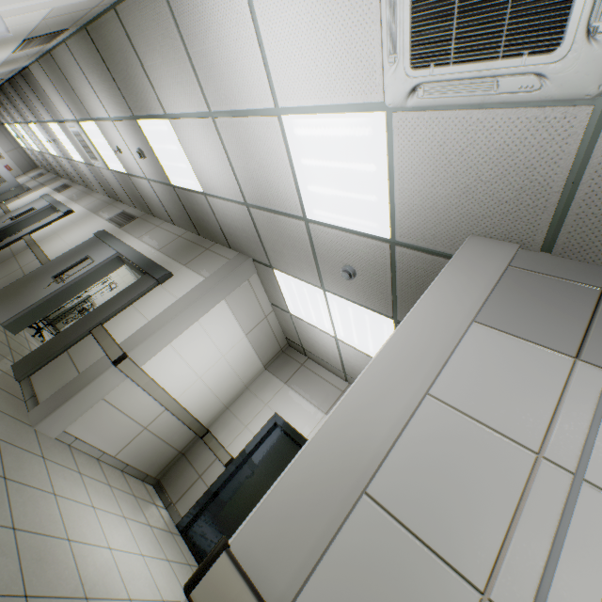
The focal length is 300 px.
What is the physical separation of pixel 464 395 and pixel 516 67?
4.76 feet

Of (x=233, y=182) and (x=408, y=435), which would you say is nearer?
(x=408, y=435)

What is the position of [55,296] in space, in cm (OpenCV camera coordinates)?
(-438, -8, 536)

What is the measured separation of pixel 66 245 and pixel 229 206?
5261mm

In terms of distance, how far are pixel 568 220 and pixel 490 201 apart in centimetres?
39

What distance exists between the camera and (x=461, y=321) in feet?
5.11

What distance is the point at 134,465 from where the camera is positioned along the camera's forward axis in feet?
14.8

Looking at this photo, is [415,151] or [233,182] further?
[233,182]

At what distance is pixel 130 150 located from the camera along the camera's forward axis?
5.21 metres

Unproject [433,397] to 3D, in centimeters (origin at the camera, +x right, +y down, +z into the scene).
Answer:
(59, 43, 135)

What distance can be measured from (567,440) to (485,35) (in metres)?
1.70

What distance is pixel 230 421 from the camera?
5367 millimetres

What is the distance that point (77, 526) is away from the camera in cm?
264

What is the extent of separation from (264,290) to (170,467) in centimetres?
336

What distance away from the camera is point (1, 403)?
3168mm

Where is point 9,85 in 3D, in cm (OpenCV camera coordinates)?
(-771, -572, 798)

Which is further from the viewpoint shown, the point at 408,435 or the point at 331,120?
the point at 331,120

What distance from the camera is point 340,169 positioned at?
7.84ft

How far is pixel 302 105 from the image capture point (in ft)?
7.37

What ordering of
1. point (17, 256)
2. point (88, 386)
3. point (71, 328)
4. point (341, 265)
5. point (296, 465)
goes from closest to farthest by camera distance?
1. point (296, 465)
2. point (341, 265)
3. point (88, 386)
4. point (71, 328)
5. point (17, 256)

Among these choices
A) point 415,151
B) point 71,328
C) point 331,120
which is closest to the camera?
point 415,151

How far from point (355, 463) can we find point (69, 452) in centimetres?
390

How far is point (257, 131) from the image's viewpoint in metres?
2.75
